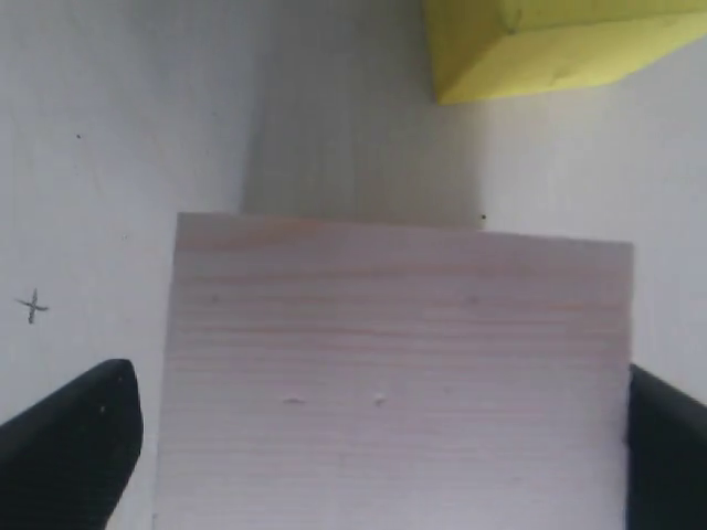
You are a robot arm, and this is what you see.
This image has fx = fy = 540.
the bright yellow cube located at [552, 45] vs the surface at [46, 405] depth delta (inches) ... 1.4
further back: the large pale wooden cube located at [398, 332] or the surface at [31, 307] ... surface at [31, 307]
distance from camera to the surface at [609, 129] (inches) ... 7.2
straight-line distance the bright yellow cube located at [552, 45] to the large pale wooden cube located at [398, 332] (inches) ... 3.2
the surface at [124, 102] camera distance (inches) ... 6.7
farther object (the surface at [692, 141] | the surface at [330, 499]) ... surface at [692, 141]
sensor-to-surface at [674, 118] distance (inches) ... 7.3
